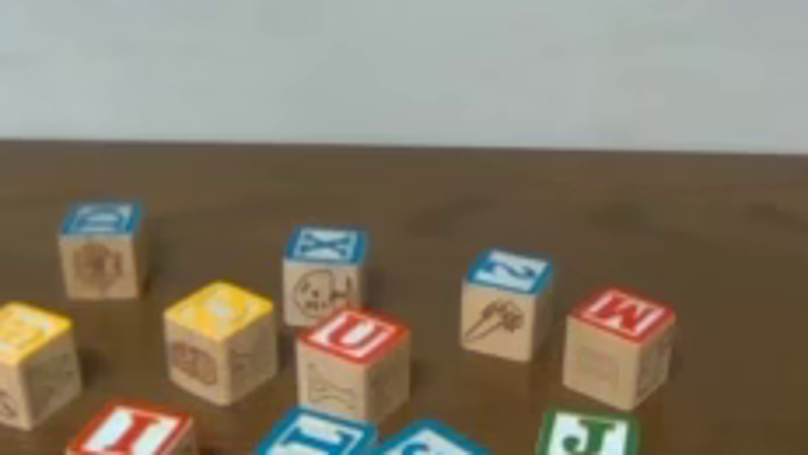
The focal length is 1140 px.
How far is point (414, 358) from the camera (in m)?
0.44
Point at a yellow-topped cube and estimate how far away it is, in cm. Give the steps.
Position in the image: (218, 327)
Edges: (220, 281), (220, 404)
Size in the image = 404 - 281 = 123 px
Real size ~ 4.5 cm
Depth = focal length * real size / size in the image = 1140 * 4.5 / 123 = 41.7 cm
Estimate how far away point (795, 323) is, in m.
0.47
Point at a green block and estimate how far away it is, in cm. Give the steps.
Position in the image: (585, 439)
Edges: (545, 436), (639, 447)
Size in the image = sqrt((639 - 545)**2 + (447 - 436)**2) = 95 px
Real size ~ 2.8 cm
Depth = focal length * real size / size in the image = 1140 * 2.8 / 95 = 33.6 cm
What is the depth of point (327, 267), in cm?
43.6
